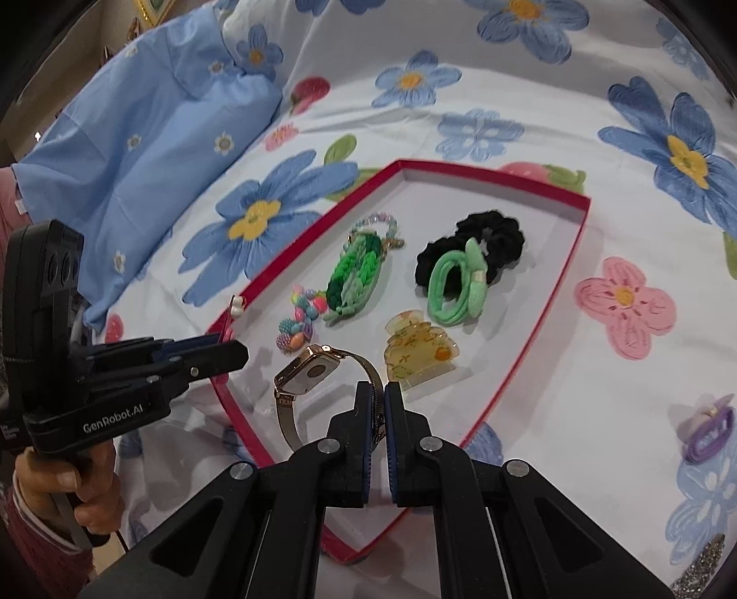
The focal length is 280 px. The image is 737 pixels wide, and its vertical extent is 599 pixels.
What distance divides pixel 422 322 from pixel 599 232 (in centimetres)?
17.2

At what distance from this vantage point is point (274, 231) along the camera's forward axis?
1.006 ft

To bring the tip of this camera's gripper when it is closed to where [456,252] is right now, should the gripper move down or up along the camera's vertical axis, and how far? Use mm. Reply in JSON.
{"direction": "up", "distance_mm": 76}

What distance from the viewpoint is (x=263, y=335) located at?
22.7 centimetres

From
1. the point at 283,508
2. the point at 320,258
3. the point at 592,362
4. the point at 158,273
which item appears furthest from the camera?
the point at 158,273

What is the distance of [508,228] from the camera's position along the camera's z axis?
18.3 centimetres

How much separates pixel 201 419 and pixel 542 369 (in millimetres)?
231

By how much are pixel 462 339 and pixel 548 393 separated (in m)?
0.06

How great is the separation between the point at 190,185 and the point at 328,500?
1.947 feet

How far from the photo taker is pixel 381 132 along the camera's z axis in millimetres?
343

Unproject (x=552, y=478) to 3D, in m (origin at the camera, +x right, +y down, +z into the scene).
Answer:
(0.091, 0.082, 0.106)

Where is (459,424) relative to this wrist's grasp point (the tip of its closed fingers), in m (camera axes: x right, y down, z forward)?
(0.045, 0.022, 0.011)

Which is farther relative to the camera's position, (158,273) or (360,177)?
(158,273)

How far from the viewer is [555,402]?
12.7 cm

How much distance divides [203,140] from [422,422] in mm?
620

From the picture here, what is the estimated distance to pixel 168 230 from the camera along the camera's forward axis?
438 millimetres

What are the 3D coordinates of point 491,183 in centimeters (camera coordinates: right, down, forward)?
(10.9, -12.4, 22.9)

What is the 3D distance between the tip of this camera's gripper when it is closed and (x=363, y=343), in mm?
68

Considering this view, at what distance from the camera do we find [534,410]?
0.425 ft

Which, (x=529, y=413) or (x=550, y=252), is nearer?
(x=529, y=413)

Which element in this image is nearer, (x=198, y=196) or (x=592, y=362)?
(x=592, y=362)

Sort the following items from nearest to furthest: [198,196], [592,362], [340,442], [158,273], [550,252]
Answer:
[340,442] < [592,362] < [550,252] < [158,273] < [198,196]

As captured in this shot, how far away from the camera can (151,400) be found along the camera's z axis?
0.09m

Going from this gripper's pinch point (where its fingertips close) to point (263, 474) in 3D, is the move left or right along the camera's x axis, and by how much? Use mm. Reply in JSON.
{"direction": "left", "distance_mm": 34}

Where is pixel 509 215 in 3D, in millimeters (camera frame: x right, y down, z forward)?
(116, -87, 214)

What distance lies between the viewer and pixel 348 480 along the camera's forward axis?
0.07 metres
